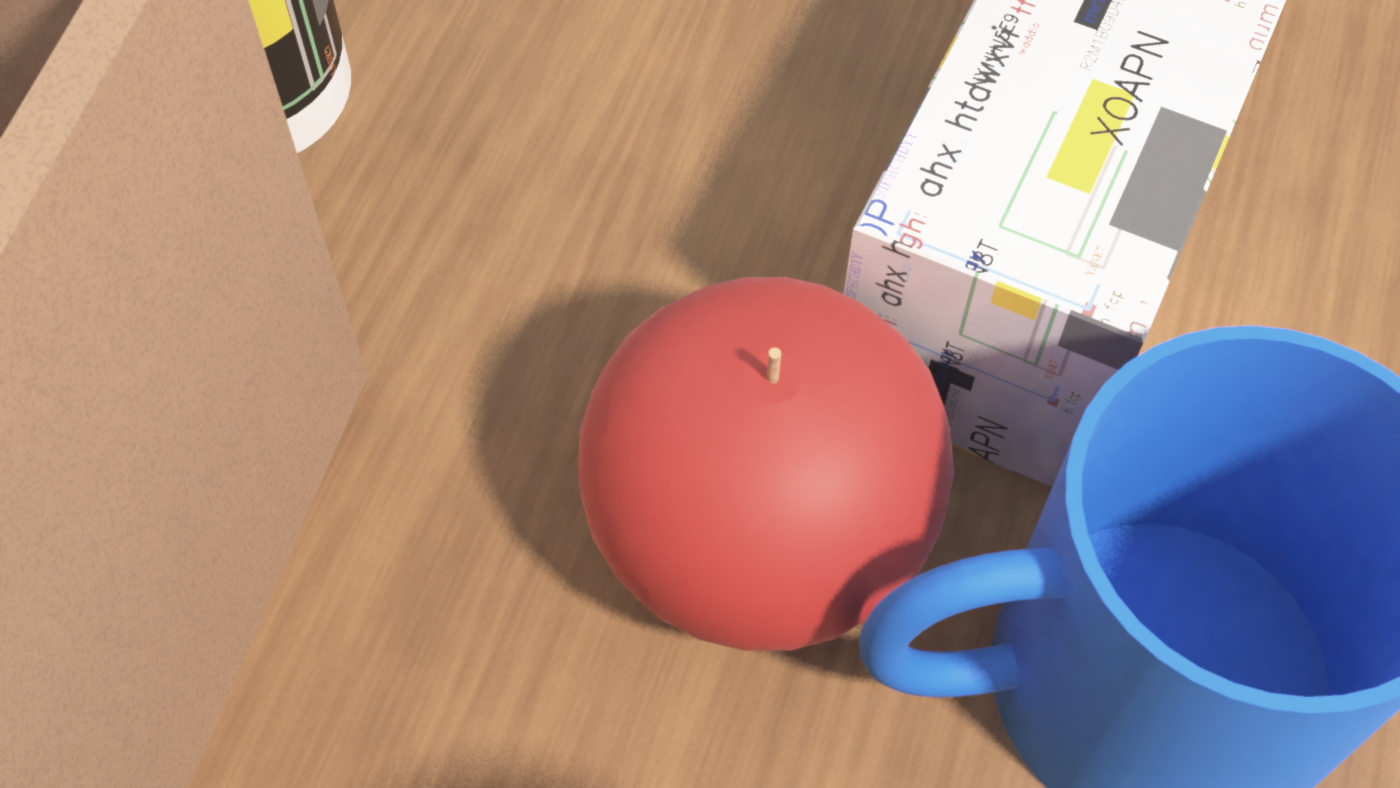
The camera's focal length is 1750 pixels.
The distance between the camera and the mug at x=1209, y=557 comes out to 422 millimeters.
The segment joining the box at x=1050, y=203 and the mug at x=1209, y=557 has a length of 101 millimeters.
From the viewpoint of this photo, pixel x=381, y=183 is 479 millimeters away.
